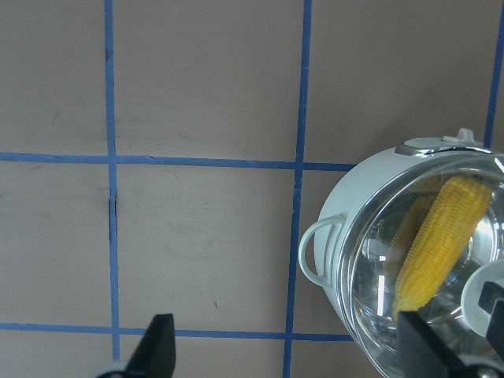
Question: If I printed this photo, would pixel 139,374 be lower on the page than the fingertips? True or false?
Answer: True.

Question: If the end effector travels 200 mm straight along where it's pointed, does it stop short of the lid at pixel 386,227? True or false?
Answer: true

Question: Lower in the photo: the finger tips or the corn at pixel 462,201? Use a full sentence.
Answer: In the photo, the finger tips appear lower than the corn at pixel 462,201.

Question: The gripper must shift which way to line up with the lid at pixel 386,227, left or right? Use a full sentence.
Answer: With respect to the fingers, the lid at pixel 386,227 is located on the right.

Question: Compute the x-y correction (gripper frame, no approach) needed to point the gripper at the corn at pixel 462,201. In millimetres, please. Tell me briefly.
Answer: Go 208 mm right and 22 mm up.

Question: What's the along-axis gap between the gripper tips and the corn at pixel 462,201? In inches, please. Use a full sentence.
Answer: Ignoring sideways offset, the corn at pixel 462,201 is ahead of the fingertips along the gripper's pointing direction by 9.0 in.

